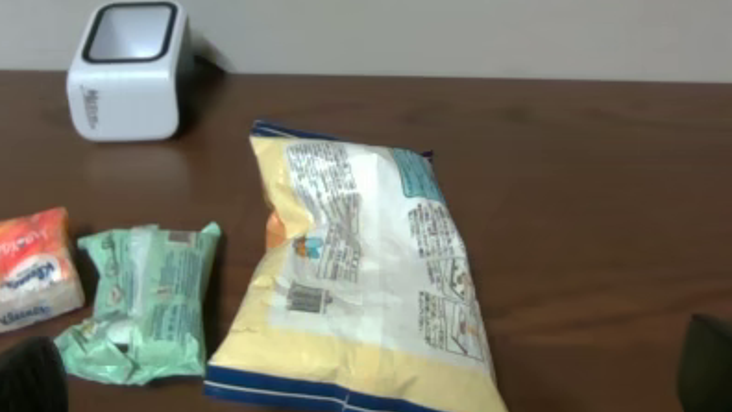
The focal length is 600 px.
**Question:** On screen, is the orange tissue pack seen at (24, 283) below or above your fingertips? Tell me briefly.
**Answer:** In the image, the orange tissue pack seen at (24, 283) is above the fingertips.

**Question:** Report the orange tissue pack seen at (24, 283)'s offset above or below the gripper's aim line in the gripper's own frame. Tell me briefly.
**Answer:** Move the gripper 12 centimetres down.

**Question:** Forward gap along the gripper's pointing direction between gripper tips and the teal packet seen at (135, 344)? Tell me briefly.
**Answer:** I'd say 14 centimetres.

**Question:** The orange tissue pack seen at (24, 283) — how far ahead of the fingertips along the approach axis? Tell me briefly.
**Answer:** 19 centimetres forward.

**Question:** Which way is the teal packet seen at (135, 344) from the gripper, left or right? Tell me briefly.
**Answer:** That's left.

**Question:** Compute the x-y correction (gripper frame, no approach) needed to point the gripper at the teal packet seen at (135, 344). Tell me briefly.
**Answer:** You'd move 10 centimetres left and 12 centimetres down.

